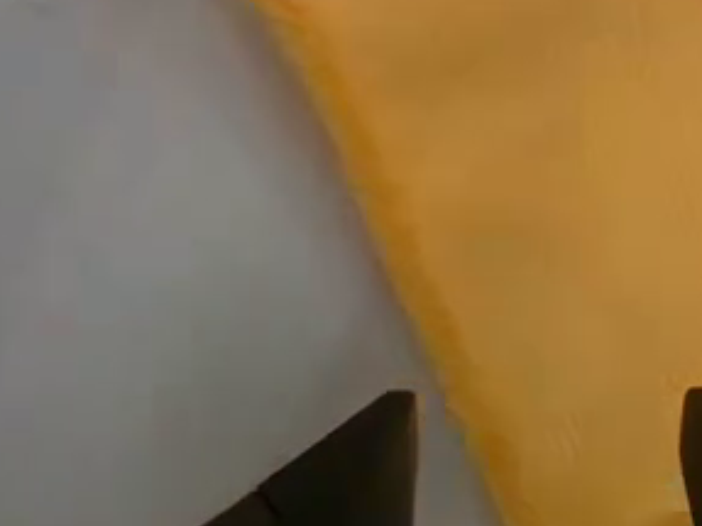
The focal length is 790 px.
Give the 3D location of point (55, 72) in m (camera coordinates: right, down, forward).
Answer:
(-0.040, -0.026, 0.118)

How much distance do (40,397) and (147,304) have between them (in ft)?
0.061

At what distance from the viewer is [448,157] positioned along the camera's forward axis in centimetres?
12.2

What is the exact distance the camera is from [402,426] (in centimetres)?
9.2

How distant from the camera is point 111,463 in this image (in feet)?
0.374

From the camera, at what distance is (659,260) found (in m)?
0.124

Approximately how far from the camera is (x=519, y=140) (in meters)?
0.124

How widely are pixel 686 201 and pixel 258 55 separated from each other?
7.2 centimetres

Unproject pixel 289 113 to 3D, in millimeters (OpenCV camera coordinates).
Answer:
(-8, -22, 121)

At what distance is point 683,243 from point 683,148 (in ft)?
0.053

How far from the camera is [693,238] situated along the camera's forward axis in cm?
12.5

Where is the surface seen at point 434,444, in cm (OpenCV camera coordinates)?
(1.3, 2.7, 11.9)

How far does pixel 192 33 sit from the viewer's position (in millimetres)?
121

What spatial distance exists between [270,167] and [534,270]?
0.141 feet

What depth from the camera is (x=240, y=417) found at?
11.6cm

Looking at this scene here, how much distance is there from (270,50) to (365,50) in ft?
0.046

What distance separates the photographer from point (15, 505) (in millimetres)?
112
